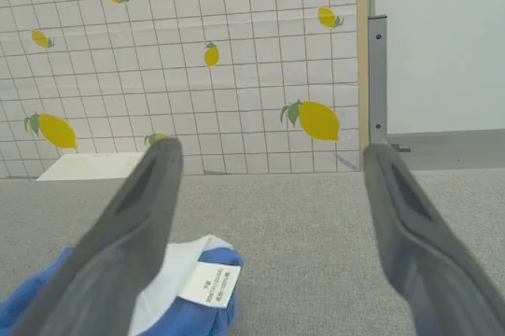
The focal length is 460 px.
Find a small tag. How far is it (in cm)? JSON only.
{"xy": [207, 288], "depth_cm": 23.8}
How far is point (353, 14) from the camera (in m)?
0.85
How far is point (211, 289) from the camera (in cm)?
23.7
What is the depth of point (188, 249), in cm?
25.9
